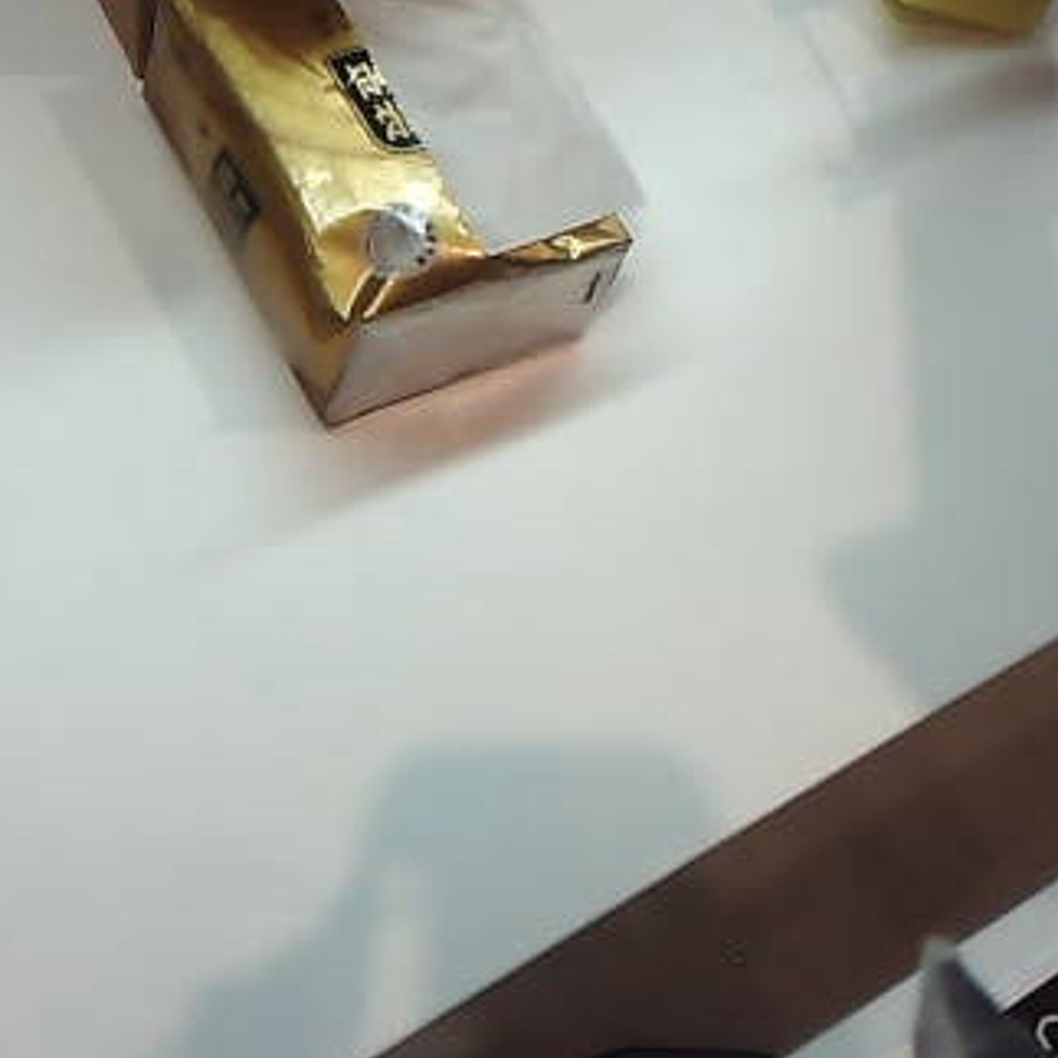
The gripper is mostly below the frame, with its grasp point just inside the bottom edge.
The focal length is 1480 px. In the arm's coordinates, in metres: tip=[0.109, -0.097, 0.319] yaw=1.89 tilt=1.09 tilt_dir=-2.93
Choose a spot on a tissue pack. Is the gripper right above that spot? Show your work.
Tissue pack: at (384, 188)
Going straight down, the gripper lands: below the picture
Error right in the picture ≈ 0.008 m
Error up in the picture ≈ 0.271 m
Picture right, in the arm's axes = (cos(yaw), sin(yaw)) = (cos(1.89), sin(1.89)) = (-0.314, 0.949)
Picture up, in the arm's axes = (-sin(yaw), cos(yaw)) = (-0.949, -0.314)
Move = error right · picture right + error up · picture up = 0.008 · (-0.314, 0.949) + 0.271 · (-0.949, -0.314) = (-0.260, -0.078) m
Target = tip + move = (0.109, -0.097) + (-0.260, -0.078) = (-0.151, -0.175) m
Distance to move = √((-0.260)² + (-0.078)²) = 0.271 m
Lined up (within 0.02 m)? 0.271 ≥ 0.02, so no
